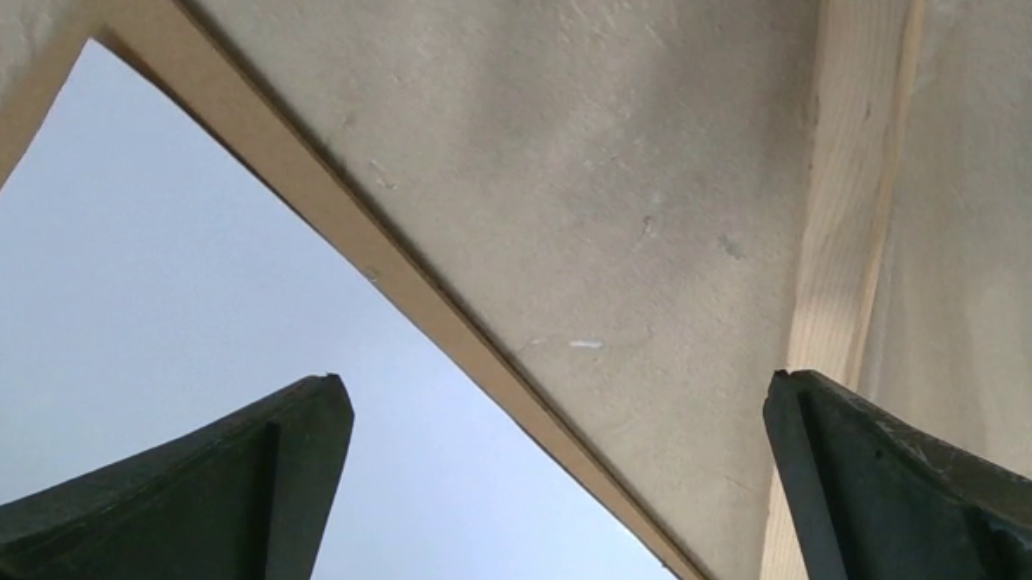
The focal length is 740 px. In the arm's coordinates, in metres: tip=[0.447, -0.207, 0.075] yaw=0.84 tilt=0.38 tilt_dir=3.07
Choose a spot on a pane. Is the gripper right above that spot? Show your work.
Pane: at (145, 297)
Going straight down, the gripper lands at: (622, 252)
Gap right in the image: about -0.156 m
Gap up in the image: about -0.036 m
Image right, in the arm's axes = (cos(yaw), sin(yaw)) = (cos(0.84), sin(0.84)) = (0.667, 0.745)
Image up, in the arm's axes = (-sin(yaw), cos(yaw)) = (-0.745, 0.667)
Move = gap right * image right + gap up * image up = -0.156 * (0.667, 0.745) + (-0.036) * (-0.745, 0.667) = (-0.077, -0.140) m
Target = tip + move = (0.447, -0.207) + (-0.077, -0.140) = (0.370, -0.347) m
Distance to move = sqrt((-0.077)^2 + (-0.140)^2) = 0.160 m
Lined up (within 0.02 m)? 0.160 >= 0.02, so no
